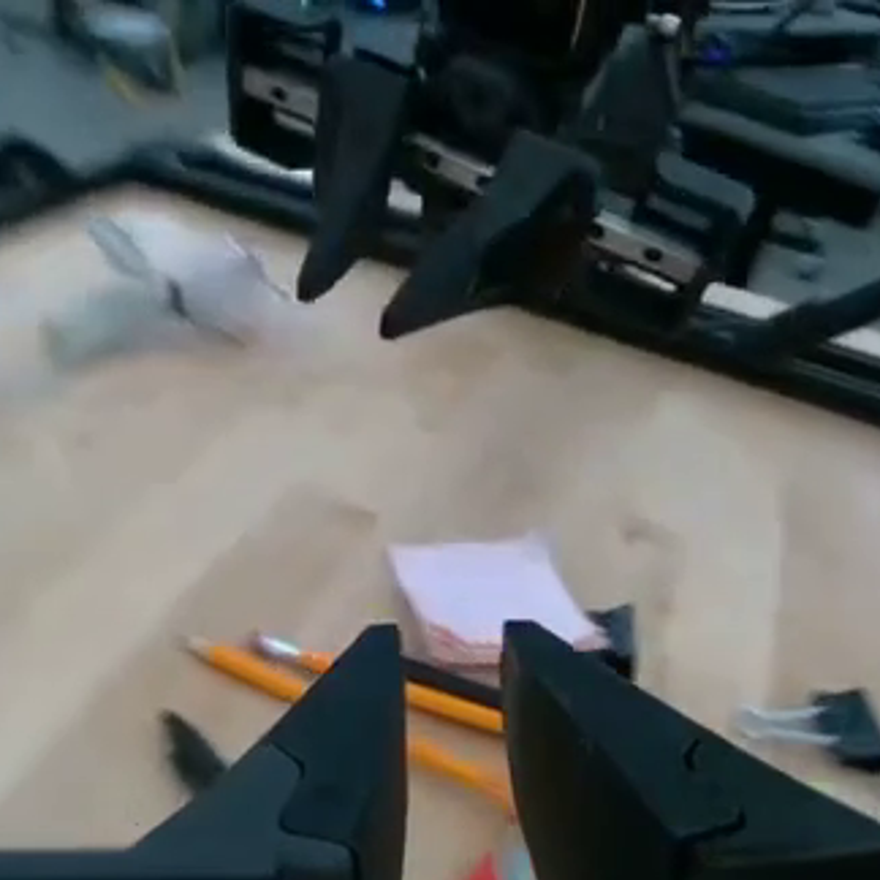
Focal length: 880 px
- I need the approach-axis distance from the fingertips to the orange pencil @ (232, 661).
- approx. 19.5 cm
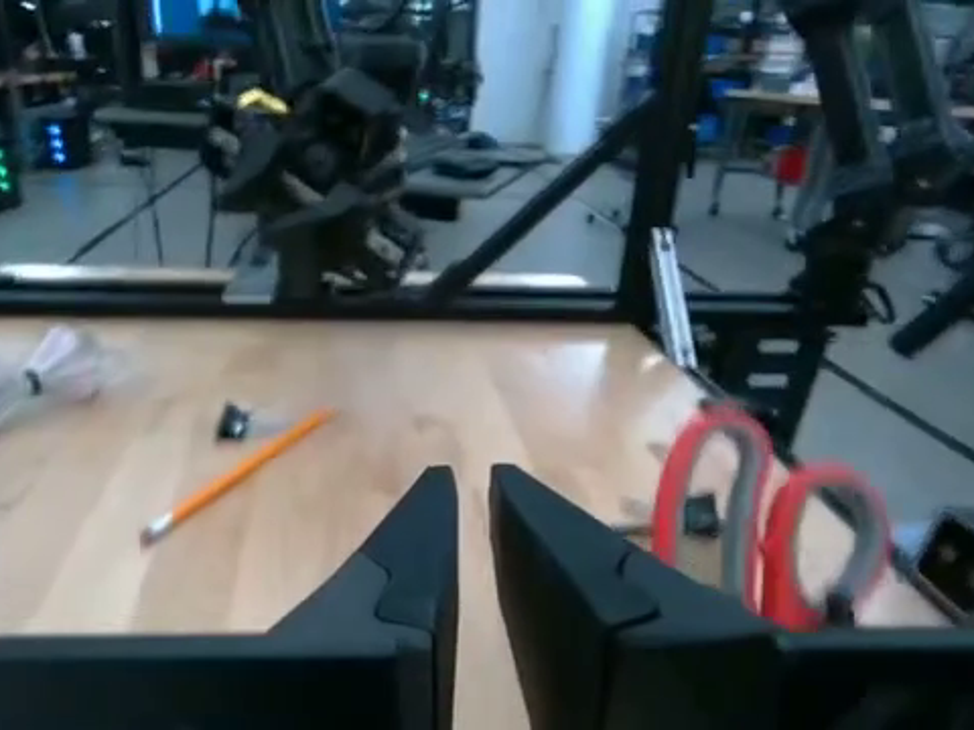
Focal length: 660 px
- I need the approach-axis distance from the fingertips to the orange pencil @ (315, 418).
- approx. 36.3 cm
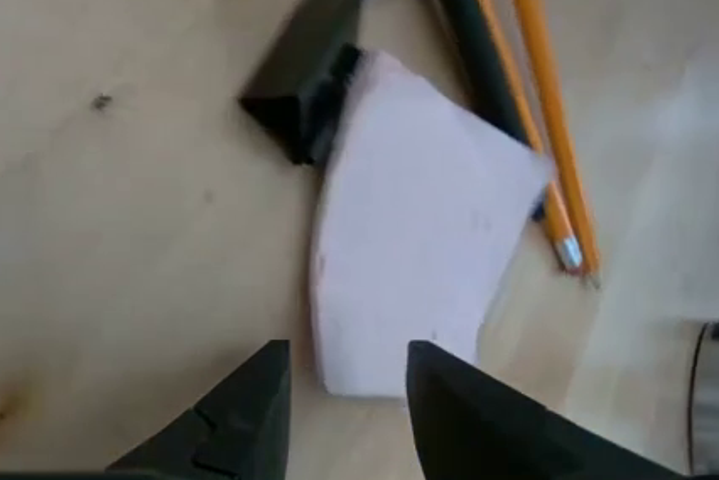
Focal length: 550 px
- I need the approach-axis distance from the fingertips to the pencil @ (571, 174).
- approx. 9.3 cm
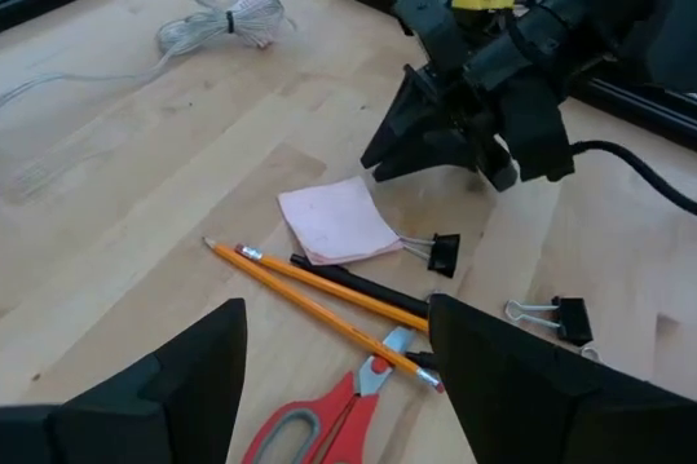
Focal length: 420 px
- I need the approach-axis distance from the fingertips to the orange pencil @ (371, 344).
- approx. 13.2 cm
